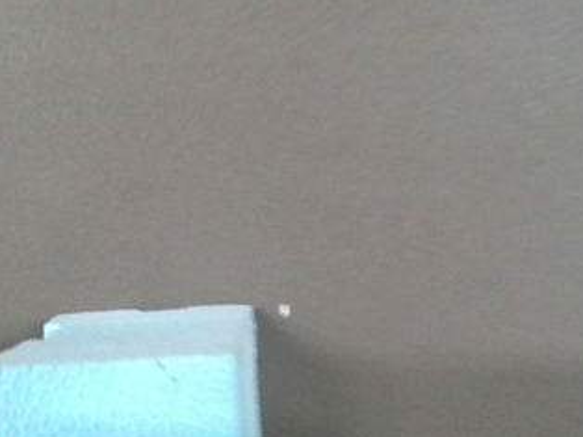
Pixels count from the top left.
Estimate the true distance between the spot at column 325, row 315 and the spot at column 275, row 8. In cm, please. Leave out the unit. 9.3
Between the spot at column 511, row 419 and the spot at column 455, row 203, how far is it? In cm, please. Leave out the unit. 7.0
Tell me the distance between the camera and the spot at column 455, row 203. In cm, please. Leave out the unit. 22.2
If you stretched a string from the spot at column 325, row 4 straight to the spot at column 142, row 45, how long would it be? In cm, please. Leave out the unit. 5.6
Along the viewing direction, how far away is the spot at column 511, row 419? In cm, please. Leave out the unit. 22.6
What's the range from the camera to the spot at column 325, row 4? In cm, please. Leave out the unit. 21.7
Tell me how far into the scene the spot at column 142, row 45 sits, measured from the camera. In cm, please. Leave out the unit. 21.4
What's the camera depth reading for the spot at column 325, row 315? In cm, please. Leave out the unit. 22.1
